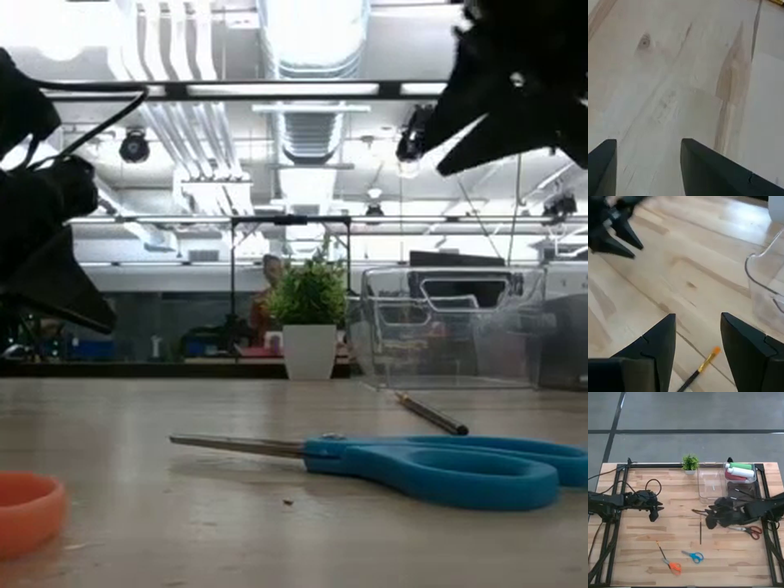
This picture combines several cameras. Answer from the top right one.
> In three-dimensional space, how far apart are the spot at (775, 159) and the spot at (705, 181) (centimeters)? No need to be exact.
12 centimeters.
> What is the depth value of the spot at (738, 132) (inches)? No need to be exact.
8 inches.
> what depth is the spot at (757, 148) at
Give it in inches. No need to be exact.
8 inches.
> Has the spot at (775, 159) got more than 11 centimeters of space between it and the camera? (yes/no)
Yes.
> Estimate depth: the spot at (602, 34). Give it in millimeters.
195 millimeters.
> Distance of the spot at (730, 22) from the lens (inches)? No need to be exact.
10 inches.
